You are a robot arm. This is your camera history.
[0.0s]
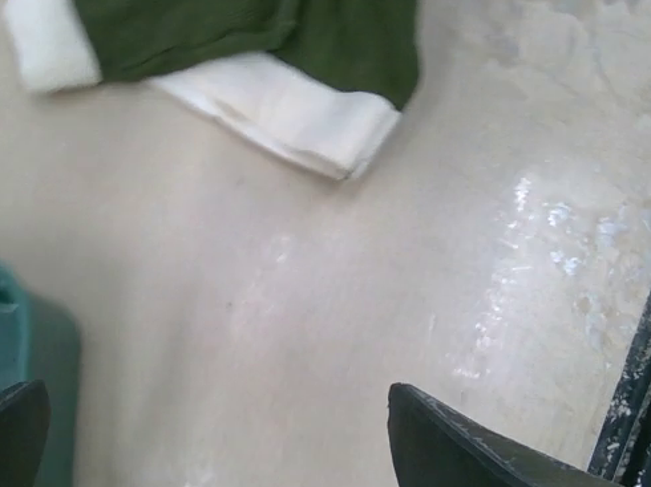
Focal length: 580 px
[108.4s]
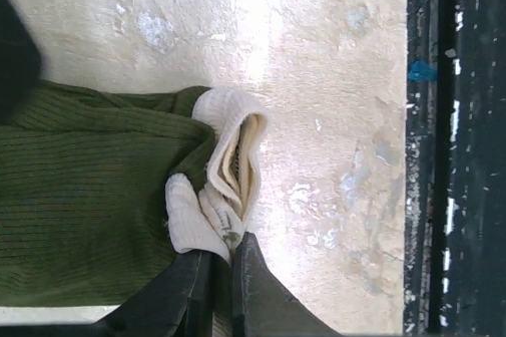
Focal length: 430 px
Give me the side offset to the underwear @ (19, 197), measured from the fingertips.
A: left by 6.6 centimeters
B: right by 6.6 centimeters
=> A: left by 6.6 centimeters
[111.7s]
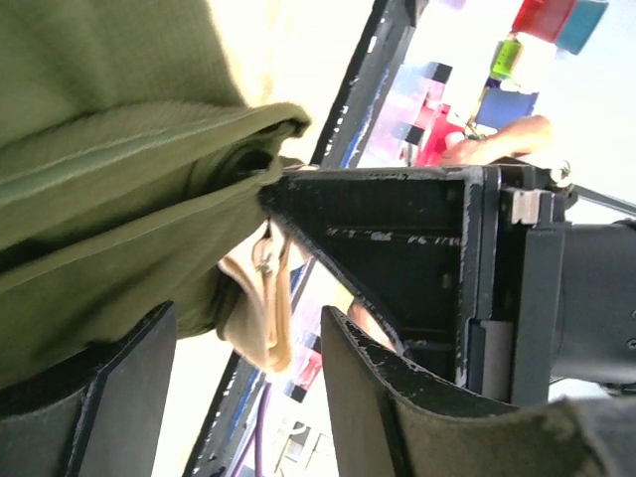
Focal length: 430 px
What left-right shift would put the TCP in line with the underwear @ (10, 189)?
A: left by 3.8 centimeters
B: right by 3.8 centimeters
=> A: left by 3.8 centimeters
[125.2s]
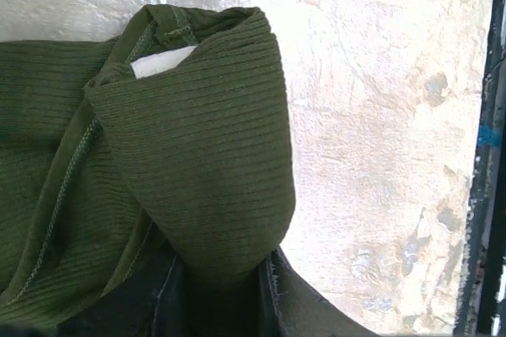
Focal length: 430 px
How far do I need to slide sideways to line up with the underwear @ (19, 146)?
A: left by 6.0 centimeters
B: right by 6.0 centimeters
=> A: left by 6.0 centimeters
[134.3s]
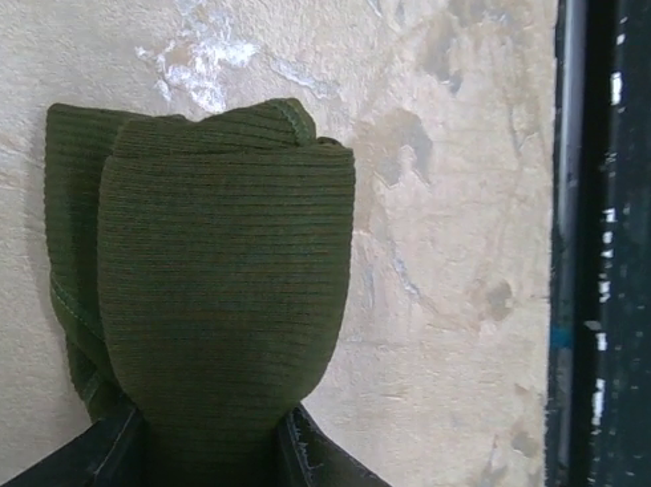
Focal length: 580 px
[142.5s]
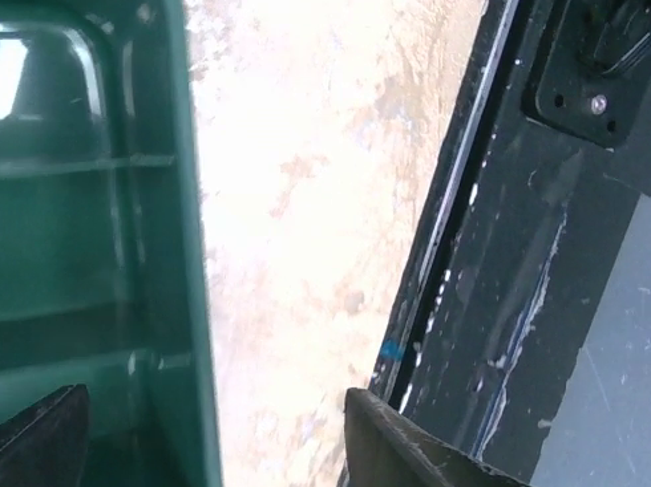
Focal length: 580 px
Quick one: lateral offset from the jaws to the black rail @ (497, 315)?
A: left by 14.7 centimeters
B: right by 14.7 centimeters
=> B: right by 14.7 centimeters
